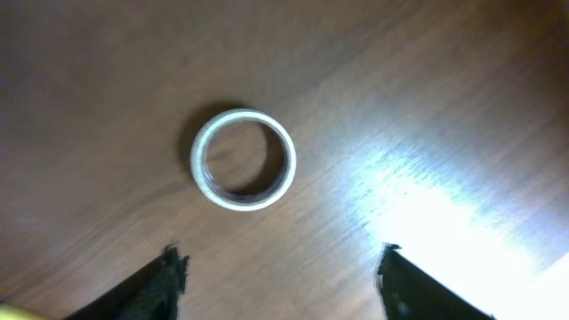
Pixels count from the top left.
farther from camera: point (275, 302) or point (179, 146)?
Point (275, 302)
Between point (309, 203) and point (404, 117), what's the distance?
13.4 cm
Camera distance of point (512, 85)?
31.7 cm
What is the true 3D distance from point (507, 295) to point (179, 146)?
44.9 cm
